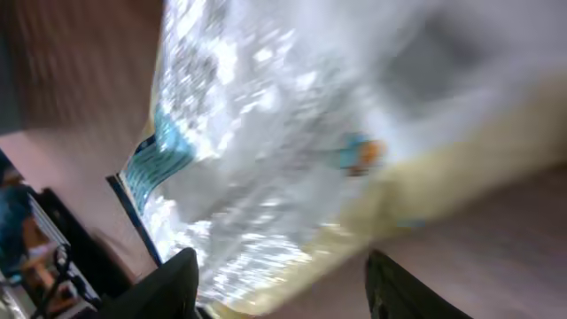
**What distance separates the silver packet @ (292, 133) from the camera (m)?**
0.123 m

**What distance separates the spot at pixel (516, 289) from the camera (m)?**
0.097 m

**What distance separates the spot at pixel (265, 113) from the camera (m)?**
0.130 m

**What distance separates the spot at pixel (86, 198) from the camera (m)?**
0.323 m

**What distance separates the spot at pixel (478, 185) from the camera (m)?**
0.093 m

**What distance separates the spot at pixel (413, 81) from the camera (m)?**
0.094 m

